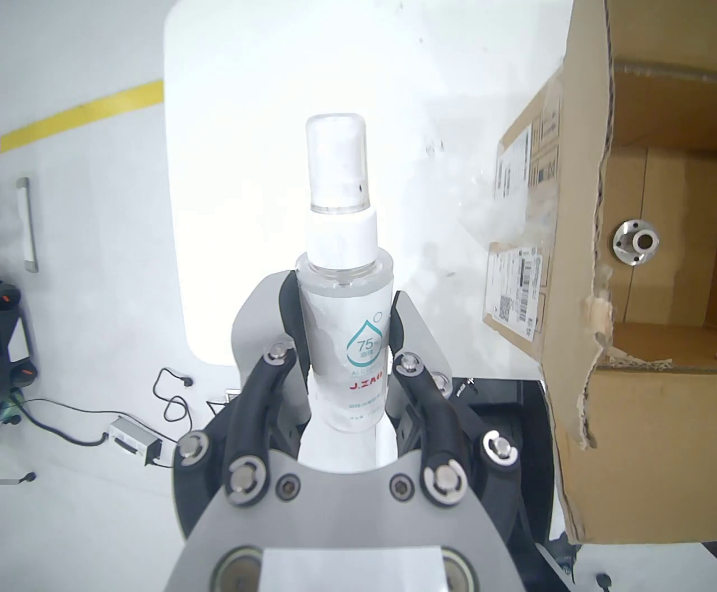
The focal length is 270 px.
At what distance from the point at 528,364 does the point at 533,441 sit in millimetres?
484

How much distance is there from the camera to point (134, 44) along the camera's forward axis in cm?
96.2

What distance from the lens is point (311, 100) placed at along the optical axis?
0.324 meters

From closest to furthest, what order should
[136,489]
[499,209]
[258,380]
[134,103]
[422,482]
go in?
[422,482]
[258,380]
[499,209]
[134,103]
[136,489]

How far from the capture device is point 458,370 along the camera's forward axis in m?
0.383

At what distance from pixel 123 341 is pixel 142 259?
0.403 m

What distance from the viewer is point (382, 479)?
6.0 cm

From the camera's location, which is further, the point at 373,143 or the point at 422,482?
the point at 373,143

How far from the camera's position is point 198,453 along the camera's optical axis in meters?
0.069

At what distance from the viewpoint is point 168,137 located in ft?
1.171

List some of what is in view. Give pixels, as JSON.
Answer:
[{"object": "clear spray bottle", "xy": [340, 262]}]

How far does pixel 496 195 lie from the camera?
12.41 inches

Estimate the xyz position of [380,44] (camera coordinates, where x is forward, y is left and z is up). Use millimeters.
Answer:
(301, -38, 301)

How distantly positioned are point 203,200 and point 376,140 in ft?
0.810

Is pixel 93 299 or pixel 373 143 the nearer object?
pixel 373 143

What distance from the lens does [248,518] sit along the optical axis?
0.176 feet

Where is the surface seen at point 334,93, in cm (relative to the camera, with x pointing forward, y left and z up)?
(31.9, 1.7, 25.0)

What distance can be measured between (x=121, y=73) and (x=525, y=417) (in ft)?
6.251
